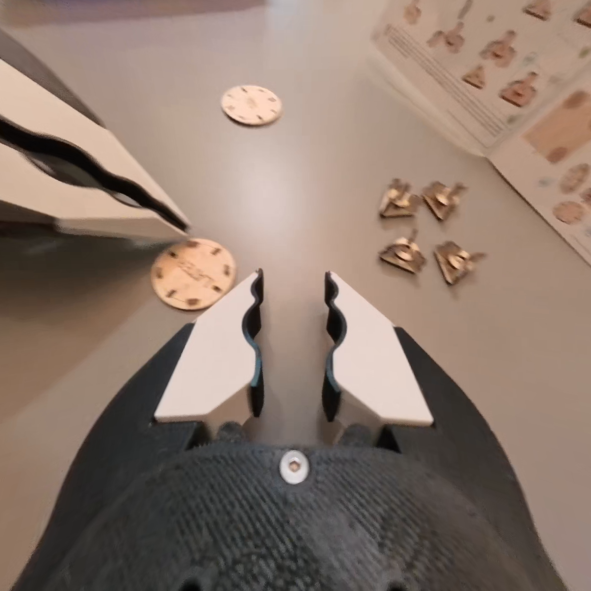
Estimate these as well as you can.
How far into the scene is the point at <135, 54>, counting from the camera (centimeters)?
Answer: The point at <135, 54> sits about 24.7 centimeters away.
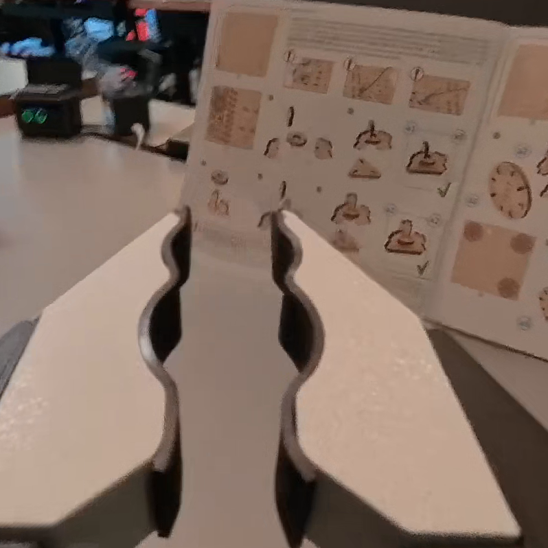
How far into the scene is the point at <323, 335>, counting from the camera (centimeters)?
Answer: The point at <323, 335> sits about 9.3 centimeters away.
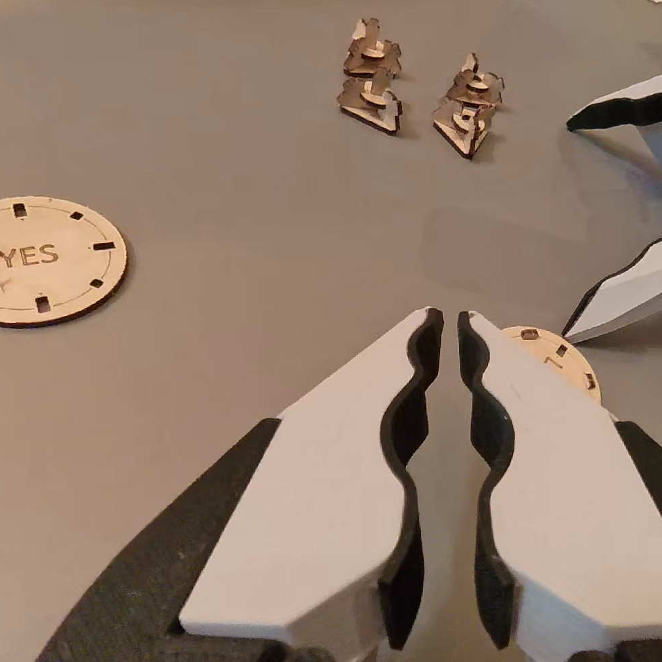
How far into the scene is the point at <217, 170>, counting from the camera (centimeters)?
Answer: The point at <217, 170> sits about 24.6 centimeters away.
